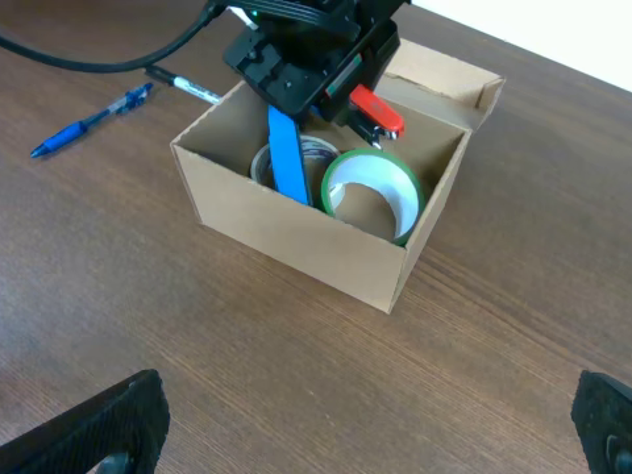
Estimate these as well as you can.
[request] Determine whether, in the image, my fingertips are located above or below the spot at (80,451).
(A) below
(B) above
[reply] (B) above
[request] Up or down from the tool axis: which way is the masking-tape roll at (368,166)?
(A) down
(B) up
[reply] (A) down
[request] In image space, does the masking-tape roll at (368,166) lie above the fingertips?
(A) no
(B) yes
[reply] (B) yes
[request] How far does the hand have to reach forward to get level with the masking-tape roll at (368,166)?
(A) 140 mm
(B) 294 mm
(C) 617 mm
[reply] (B) 294 mm
